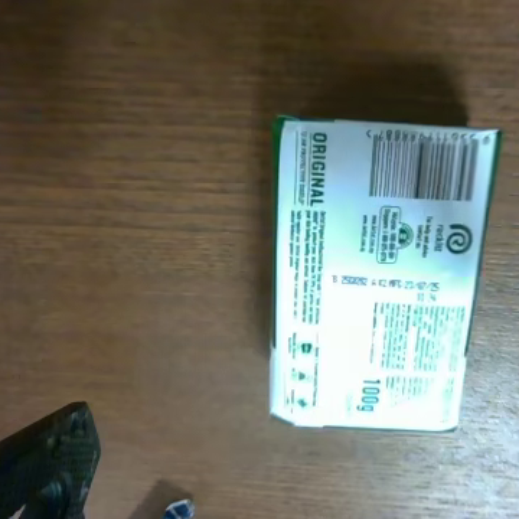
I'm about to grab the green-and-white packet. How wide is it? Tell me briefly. It's about 0.053 metres across.
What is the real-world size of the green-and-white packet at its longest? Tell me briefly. Looks like 0.086 metres.
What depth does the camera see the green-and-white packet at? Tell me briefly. It's roughly 0.123 metres from the lens.
